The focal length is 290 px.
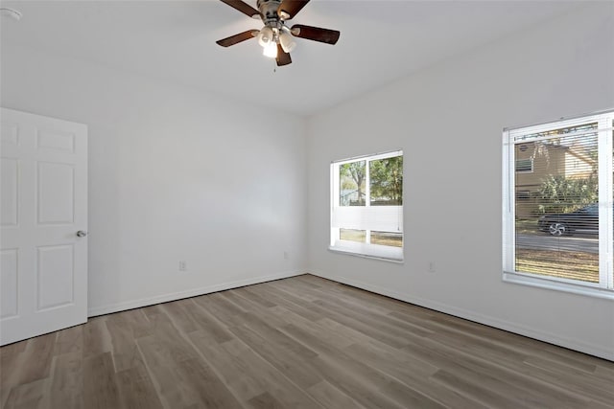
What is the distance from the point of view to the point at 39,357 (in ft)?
7.79

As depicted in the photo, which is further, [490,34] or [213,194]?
[213,194]

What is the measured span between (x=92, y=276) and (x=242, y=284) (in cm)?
191

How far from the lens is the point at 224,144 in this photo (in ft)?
14.2

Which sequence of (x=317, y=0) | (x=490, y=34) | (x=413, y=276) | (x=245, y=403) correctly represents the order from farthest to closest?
(x=413, y=276), (x=490, y=34), (x=317, y=0), (x=245, y=403)

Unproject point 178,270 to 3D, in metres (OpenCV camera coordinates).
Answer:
(-1.74, 0.90, 3.89)

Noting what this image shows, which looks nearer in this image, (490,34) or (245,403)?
(245,403)

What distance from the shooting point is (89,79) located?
10.8 ft

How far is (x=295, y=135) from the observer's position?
5.25 m

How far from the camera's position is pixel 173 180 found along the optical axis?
386 cm

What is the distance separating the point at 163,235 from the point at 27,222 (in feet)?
4.33

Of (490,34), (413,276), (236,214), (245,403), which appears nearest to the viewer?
(245,403)

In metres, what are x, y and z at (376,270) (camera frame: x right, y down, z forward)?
(0.99, 0.95, 4.10)

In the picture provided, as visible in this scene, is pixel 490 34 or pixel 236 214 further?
pixel 236 214

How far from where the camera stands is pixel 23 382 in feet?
6.67

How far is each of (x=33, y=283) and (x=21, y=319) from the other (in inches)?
12.9

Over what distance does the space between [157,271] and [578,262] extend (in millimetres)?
4497

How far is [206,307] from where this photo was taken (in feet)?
11.6

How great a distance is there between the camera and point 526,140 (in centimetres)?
280

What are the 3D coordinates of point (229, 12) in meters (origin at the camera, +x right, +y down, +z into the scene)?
(-0.67, -1.66, 2.48)

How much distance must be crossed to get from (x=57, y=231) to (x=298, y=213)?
10.9 feet

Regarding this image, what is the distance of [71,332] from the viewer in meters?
2.84

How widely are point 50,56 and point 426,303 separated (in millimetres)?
5053
